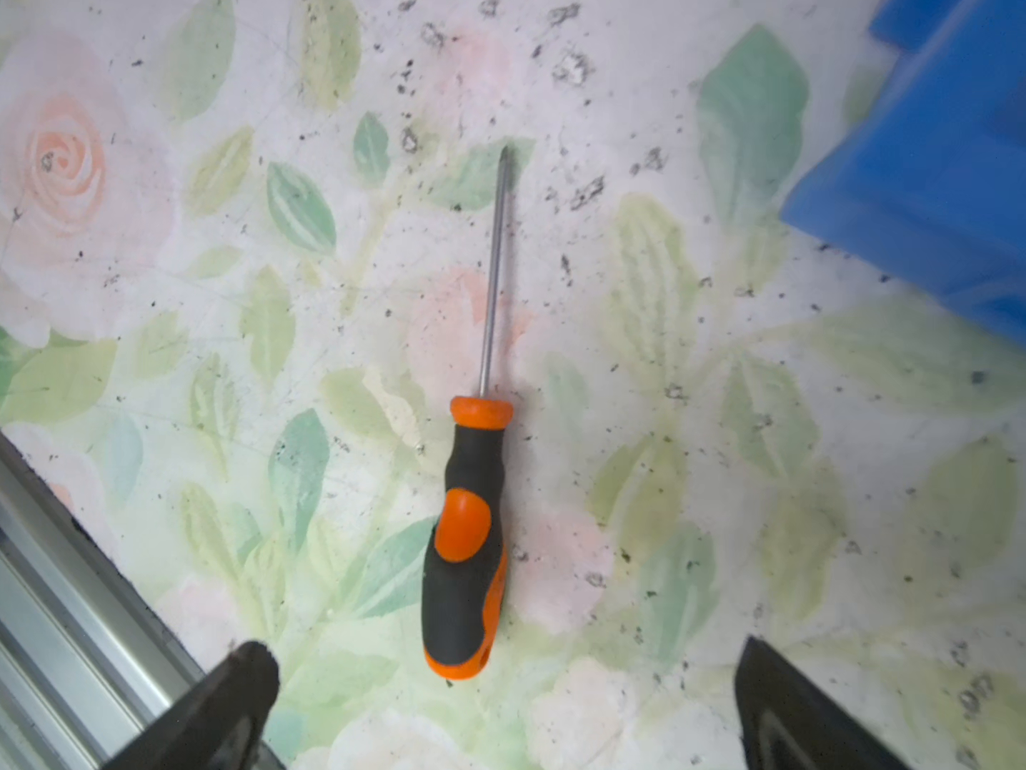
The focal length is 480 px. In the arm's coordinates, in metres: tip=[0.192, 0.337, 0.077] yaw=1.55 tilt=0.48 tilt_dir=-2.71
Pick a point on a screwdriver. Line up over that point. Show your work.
Screwdriver: at (466, 532)
Spot straight below the gripper: (542, 541)
Offset right in the image: about -0.019 m
Offset up in the image: about 0.009 m
Image right, in the arm's axes = (cos(yaw), sin(yaw)) = (cos(1.55), sin(1.55)) = (0.021, 1.000)
Image up, in the arm's axes = (-sin(yaw), cos(yaw)) = (-1.000, 0.021)
Move = offset right * image right + offset up * image up = -0.019 * (0.021, 1.000) + 0.009 * (-1.000, 0.021) = (-0.009, -0.019) m
Goal = tip + move = (0.192, 0.337) + (-0.009, -0.019) = (0.183, 0.318) m
Length of the move = sqrt((-0.009)^2 + (-0.019)^2) = 0.021 m
Lined up before moving (within 0.02 m)? 0.021 >= 0.02, so no
